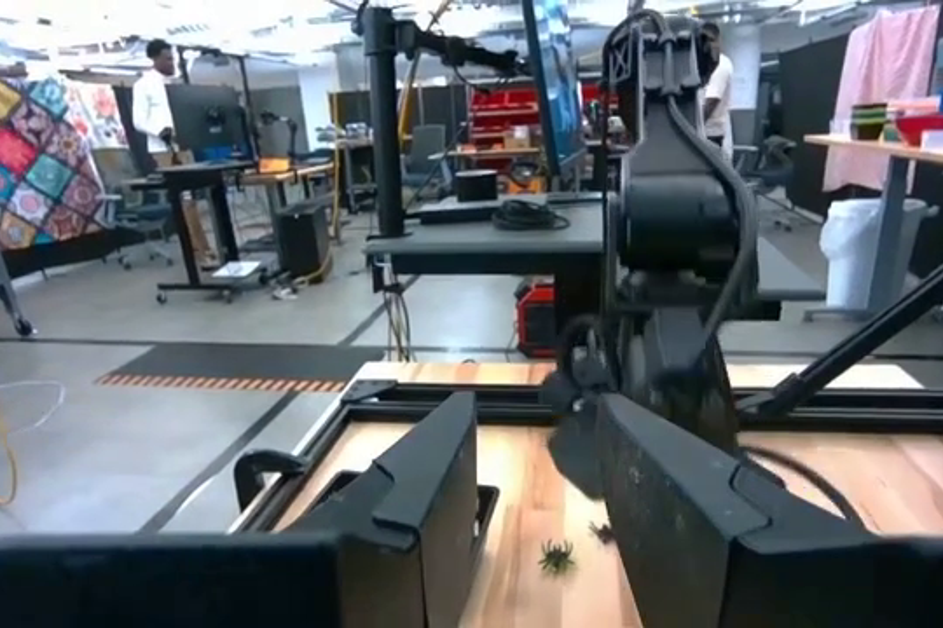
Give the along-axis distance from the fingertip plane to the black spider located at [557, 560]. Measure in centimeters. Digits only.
27.8
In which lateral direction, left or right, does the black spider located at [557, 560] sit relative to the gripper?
right
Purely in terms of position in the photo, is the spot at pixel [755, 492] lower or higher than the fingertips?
lower
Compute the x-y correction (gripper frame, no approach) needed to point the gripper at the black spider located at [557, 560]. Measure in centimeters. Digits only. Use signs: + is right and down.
[4.8, 29.5]
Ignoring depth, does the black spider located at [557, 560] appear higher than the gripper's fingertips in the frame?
no
